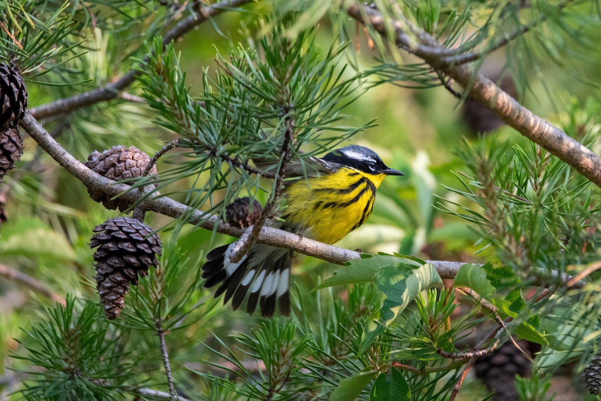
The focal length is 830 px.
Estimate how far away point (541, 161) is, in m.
0.473
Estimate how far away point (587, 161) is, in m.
0.418
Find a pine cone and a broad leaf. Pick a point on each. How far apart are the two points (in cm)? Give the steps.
Pine cone: pixel (122, 259), depth: about 43.2 cm
Broad leaf: pixel (361, 270), depth: about 42.3 cm
Offset across the image: about 12.3 cm
Depth offset = 43.2 - 42.3 = 0.9 cm
Distance = sqrt(offset across the image^2 + depth offset^2) = sqrt(12.3^2 + 0.9^2) = 12.3 cm
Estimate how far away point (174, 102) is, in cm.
37.9
